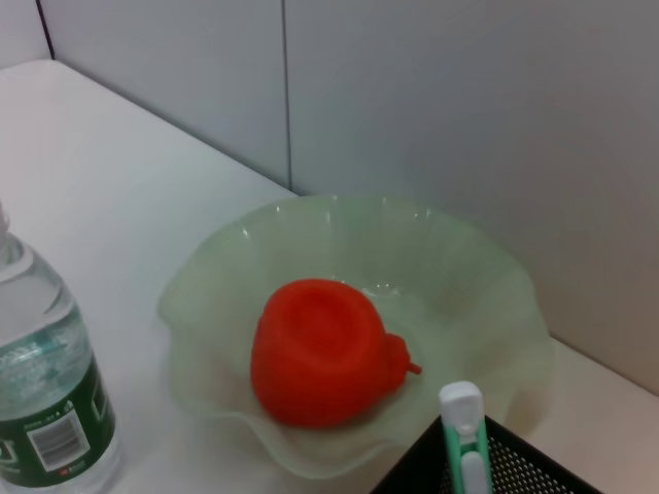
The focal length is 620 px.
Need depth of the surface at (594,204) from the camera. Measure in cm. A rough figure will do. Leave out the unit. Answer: 35
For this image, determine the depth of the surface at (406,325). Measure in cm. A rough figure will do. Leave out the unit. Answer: 42
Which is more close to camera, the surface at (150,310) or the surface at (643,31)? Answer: surface at (643,31)
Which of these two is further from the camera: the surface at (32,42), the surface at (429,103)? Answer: surface at (32,42)
